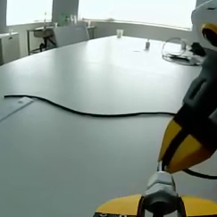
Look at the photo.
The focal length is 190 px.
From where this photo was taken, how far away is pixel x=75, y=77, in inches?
The depth is 30.9 inches.

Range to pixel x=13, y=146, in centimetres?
Looks like 39.2 centimetres.

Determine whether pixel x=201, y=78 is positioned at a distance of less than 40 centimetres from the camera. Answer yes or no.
yes

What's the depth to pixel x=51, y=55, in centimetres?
Looks like 118.7 centimetres.

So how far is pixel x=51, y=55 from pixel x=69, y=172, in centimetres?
About 102.3 centimetres apart.

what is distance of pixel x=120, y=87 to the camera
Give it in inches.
I'd estimate 26.6 inches.

